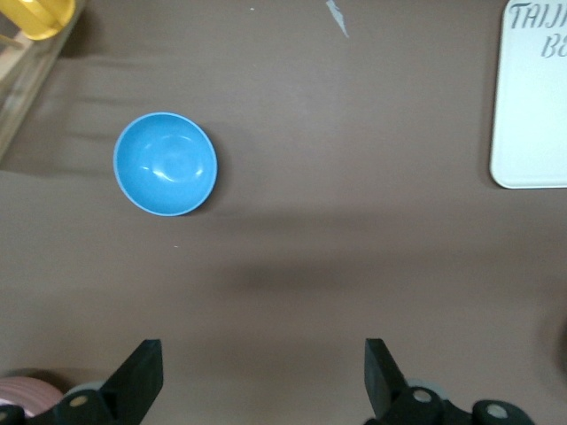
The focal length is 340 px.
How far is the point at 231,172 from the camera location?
499 mm

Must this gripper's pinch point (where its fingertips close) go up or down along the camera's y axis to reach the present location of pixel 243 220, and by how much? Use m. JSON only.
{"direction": "up", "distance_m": 0.056}

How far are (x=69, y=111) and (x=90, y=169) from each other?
8.6cm

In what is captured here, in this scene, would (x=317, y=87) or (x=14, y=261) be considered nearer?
(x=317, y=87)

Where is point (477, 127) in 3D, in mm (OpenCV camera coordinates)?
(273, -127, 485)

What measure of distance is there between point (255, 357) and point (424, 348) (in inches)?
10.70

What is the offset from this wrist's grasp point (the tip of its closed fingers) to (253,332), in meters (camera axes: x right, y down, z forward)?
(-0.041, 0.122, 0.379)

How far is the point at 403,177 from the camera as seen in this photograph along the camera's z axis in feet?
1.634

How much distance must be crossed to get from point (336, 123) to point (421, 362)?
402mm

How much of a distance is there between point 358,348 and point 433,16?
49.7cm

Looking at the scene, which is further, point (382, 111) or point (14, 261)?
point (14, 261)

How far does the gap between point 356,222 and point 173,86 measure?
327mm

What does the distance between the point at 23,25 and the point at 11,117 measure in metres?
0.139

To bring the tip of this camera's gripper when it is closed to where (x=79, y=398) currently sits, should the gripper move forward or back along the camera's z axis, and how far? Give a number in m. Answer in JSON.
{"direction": "back", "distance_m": 0.061}

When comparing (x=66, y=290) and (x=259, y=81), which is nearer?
(x=259, y=81)

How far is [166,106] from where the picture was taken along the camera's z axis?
1.584 feet

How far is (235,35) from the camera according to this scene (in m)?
0.465

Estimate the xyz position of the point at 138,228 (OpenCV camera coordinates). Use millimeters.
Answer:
(-222, 19, 515)

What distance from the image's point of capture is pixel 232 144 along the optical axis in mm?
492

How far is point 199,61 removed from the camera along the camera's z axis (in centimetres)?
47.2

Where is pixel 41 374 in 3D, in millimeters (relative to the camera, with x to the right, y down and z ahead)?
(-403, 260, 559)

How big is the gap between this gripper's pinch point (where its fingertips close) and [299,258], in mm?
358

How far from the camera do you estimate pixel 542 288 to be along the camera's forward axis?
1.730 ft

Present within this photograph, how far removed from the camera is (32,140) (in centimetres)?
49.3

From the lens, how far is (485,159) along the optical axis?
493 millimetres
